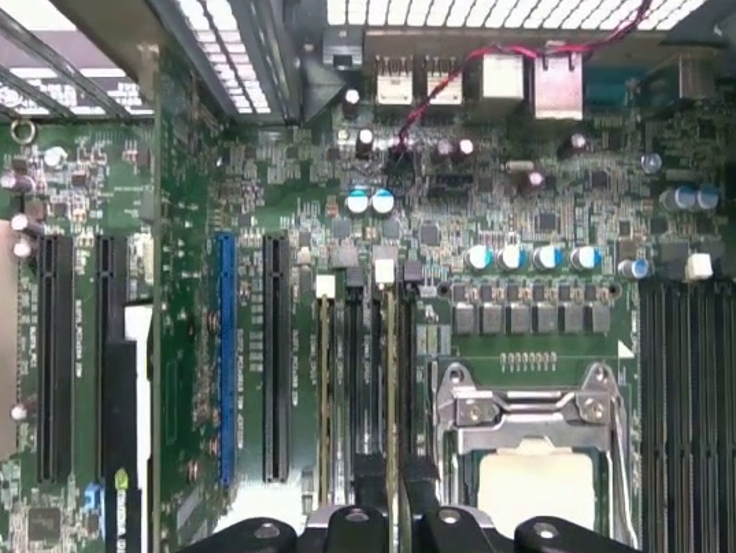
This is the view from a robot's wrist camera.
**Question:** So is the point at x=526, y=228 further from the camera than 0.1 m, would you say?
**Answer:** yes

**Question:** How big is the depth gap between the point at x=0, y=305 and the point at x=244, y=50? Reply in plain English.
**Answer:** 0.048 m more distance.

**Question:** Let me know the depth of the point at x=440, y=452. Reply in plain English.
**Answer:** Estimated at 0.203 m.

**Question:** Please report the distance between the lens and the point at x=690, y=253. Reply in plain English.
**Answer:** 0.212 m.

**Question:** Please estimate how far the point at x=526, y=228 lies from the point at x=0, y=305. Reply in plain English.
**Answer:** It comes to 0.195 m.

